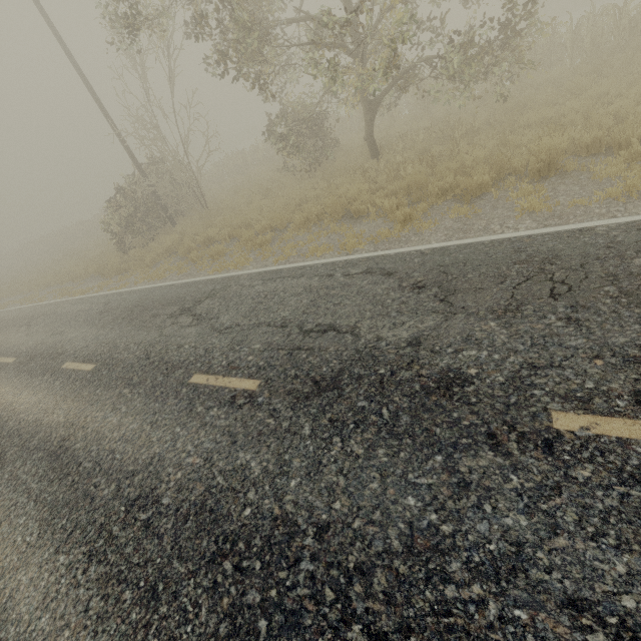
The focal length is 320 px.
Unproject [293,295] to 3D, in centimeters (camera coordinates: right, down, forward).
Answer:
(-53, -49, 643)

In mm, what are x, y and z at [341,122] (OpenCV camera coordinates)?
(1278, -12315, 19953)

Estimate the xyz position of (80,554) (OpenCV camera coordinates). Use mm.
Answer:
(-2745, 2676, 3668)

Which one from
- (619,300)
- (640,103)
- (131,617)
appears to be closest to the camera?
(131,617)

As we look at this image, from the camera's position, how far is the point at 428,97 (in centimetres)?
1516

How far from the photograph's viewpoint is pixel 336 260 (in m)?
7.09

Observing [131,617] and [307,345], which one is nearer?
[131,617]

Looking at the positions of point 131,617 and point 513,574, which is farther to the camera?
point 131,617

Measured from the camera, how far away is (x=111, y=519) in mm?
3861

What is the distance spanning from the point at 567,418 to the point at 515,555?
1.24m

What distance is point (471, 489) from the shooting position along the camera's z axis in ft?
8.72

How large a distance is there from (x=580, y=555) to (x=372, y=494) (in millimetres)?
1488

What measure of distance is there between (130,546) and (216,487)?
1.08 metres

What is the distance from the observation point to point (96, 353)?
786 cm

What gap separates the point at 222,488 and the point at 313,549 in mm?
1314

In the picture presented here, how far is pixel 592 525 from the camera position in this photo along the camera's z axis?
2.22 metres

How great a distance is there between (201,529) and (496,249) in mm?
5557

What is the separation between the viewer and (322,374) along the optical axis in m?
4.35

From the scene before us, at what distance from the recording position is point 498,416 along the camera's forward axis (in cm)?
302

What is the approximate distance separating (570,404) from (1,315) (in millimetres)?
23238

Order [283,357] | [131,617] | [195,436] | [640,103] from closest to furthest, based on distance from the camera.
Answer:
1. [131,617]
2. [195,436]
3. [283,357]
4. [640,103]

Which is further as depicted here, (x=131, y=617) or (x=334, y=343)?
(x=334, y=343)

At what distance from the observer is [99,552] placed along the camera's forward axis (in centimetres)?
359
